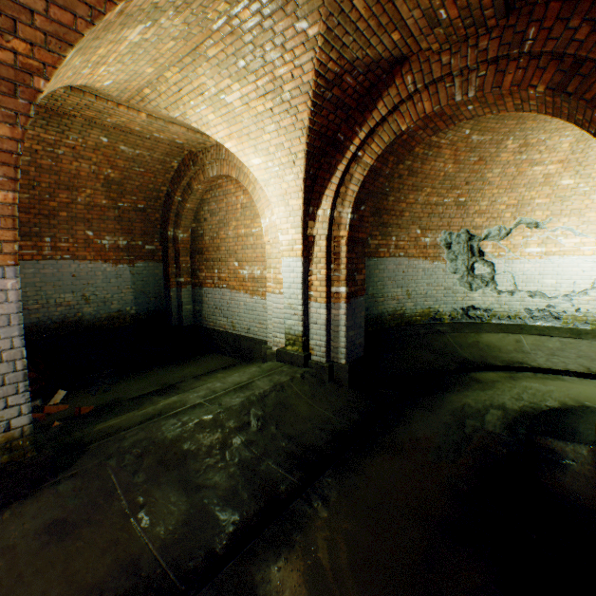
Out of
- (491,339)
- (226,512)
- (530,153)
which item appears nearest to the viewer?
(226,512)

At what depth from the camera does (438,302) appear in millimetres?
7680

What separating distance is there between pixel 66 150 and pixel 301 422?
21.5 feet

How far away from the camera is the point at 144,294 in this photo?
8020 mm

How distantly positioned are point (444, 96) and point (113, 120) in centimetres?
523

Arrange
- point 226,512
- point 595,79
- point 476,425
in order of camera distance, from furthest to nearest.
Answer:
point 476,425, point 595,79, point 226,512

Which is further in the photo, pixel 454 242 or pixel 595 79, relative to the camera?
pixel 454 242

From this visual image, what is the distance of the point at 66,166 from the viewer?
6.01 meters

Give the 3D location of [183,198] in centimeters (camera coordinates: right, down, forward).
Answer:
(-286, -248, 756)

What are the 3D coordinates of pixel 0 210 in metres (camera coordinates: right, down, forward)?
(-2.20, -0.65, 2.23)

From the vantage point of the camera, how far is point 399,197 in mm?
6590

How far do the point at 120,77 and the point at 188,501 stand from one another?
5079mm

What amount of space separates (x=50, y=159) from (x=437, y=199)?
26.4ft

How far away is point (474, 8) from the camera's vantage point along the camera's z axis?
117 inches

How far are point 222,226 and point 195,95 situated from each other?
3126 mm

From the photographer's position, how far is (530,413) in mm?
4583

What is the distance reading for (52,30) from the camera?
2093mm

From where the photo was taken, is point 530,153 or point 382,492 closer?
point 382,492

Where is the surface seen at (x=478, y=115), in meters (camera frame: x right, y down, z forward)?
(2.41, -2.44, 4.07)

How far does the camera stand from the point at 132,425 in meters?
3.40

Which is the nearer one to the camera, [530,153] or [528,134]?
[528,134]

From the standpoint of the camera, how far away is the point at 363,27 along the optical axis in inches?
127

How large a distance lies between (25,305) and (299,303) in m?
5.69
